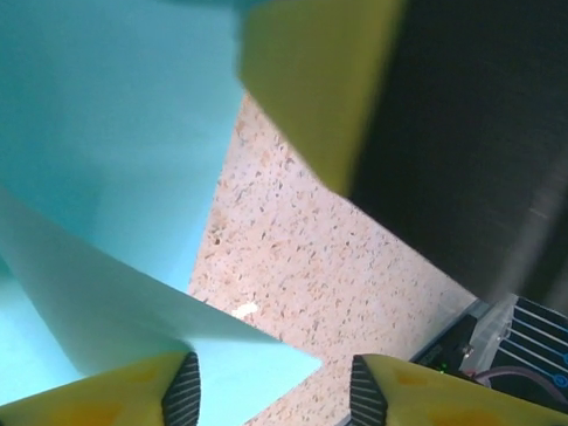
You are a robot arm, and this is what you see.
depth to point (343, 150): 3.0 in
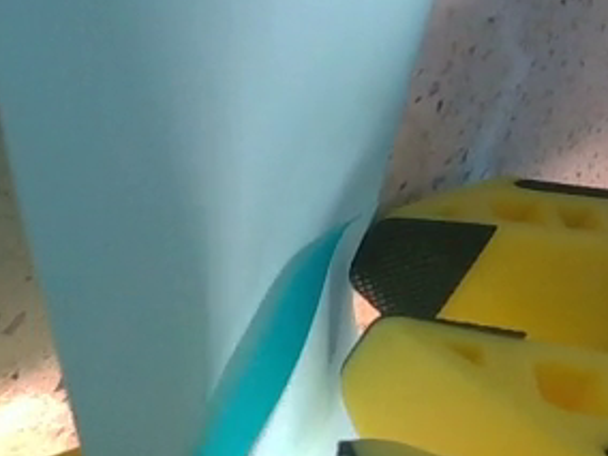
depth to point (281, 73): 4.0 in
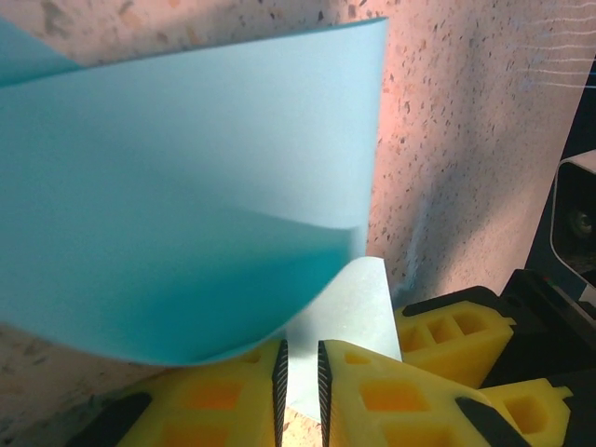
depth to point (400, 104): 4.4 in
